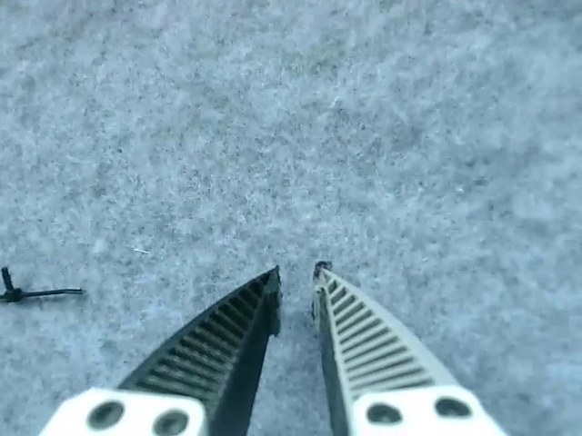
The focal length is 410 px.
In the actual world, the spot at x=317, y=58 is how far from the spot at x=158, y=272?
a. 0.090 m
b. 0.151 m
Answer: a
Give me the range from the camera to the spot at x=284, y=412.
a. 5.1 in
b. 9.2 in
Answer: a
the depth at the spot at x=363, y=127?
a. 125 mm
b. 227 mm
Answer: a
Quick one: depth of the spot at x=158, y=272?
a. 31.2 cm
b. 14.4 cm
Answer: b
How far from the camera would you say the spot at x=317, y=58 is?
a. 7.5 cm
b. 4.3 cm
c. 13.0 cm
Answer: c
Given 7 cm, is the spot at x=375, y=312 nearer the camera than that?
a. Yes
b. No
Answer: b
